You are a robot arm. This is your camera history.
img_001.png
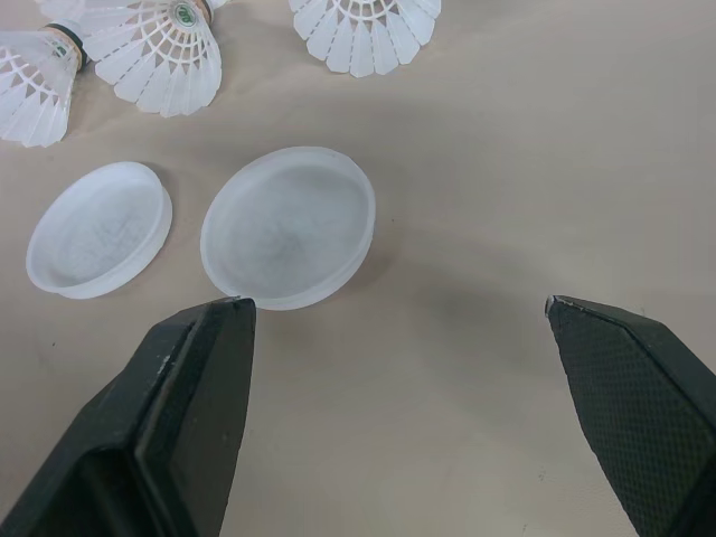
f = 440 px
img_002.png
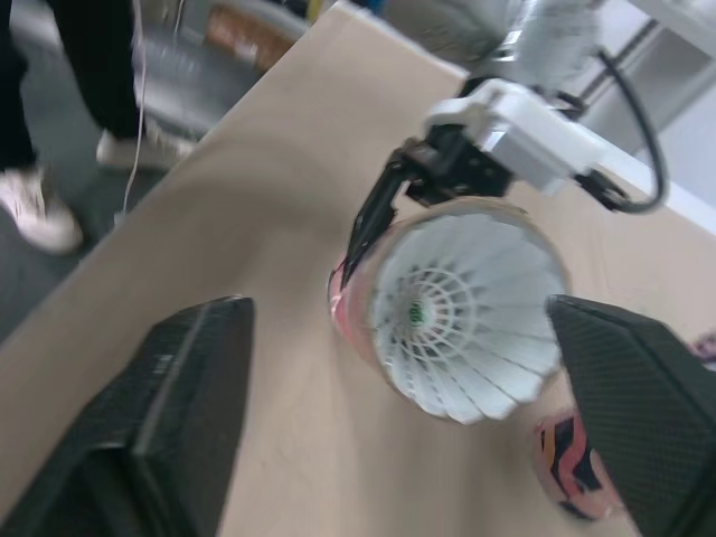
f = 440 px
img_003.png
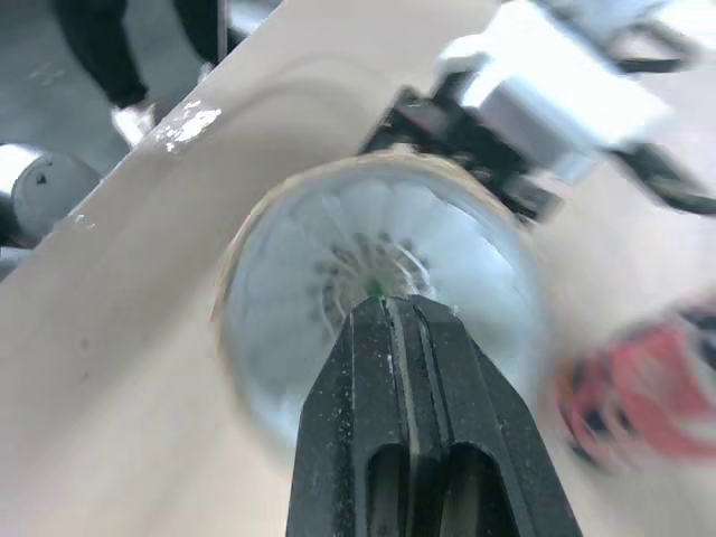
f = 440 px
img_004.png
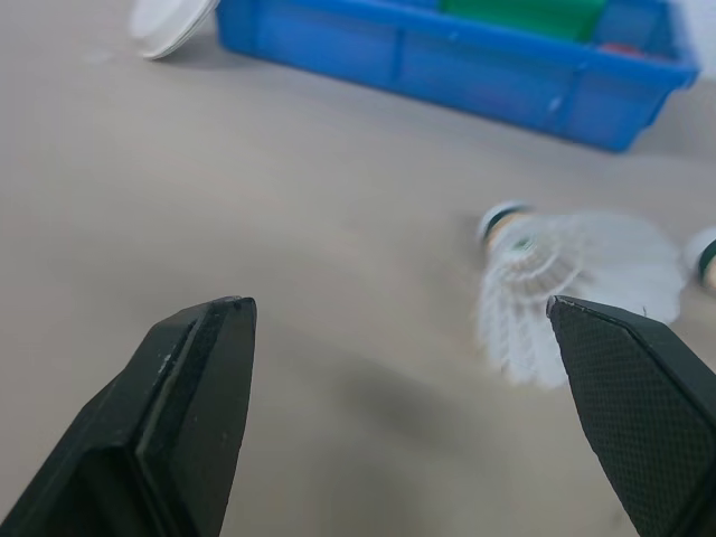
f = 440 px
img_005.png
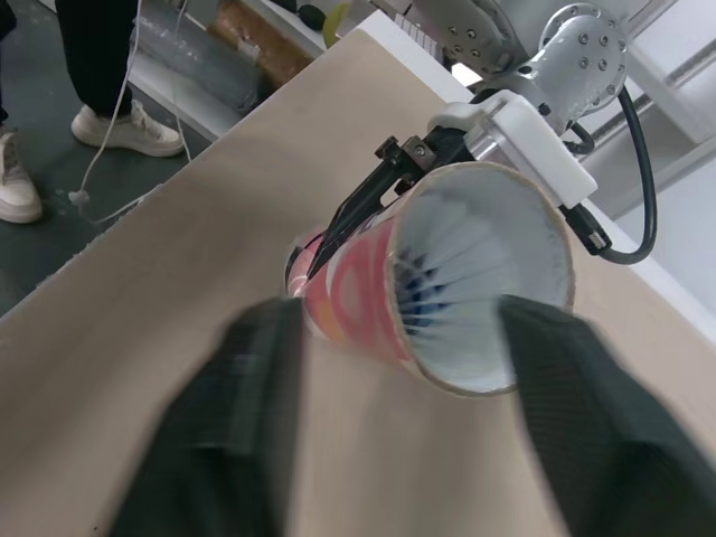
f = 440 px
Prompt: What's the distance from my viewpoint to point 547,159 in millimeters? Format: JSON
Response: {"result_mm": 171}

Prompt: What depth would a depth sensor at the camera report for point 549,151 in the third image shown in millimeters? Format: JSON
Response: {"result_mm": 118}

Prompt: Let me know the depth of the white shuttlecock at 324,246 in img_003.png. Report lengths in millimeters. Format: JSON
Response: {"result_mm": 120}

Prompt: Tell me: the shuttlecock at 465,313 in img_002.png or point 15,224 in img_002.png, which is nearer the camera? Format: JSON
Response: {"result": "shuttlecock at 465,313 in img_002.png"}

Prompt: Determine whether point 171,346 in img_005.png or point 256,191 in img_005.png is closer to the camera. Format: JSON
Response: {"result": "point 171,346 in img_005.png"}

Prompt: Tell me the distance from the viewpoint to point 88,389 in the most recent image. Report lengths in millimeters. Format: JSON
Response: {"result_mm": 170}

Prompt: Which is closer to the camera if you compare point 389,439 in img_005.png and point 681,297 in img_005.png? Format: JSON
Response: {"result": "point 389,439 in img_005.png"}

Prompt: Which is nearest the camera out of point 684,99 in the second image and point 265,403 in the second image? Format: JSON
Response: {"result": "point 265,403 in the second image"}

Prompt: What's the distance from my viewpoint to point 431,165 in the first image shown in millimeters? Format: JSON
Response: {"result_mm": 166}

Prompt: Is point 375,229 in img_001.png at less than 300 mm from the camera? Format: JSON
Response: {"result": true}

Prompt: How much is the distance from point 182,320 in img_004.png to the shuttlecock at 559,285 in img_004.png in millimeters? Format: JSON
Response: {"result_mm": 140}

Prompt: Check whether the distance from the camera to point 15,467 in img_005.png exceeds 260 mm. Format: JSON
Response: {"result": false}

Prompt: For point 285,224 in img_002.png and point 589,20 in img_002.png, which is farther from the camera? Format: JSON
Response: {"result": "point 285,224 in img_002.png"}

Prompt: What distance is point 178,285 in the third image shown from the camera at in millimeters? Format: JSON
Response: {"result_mm": 226}

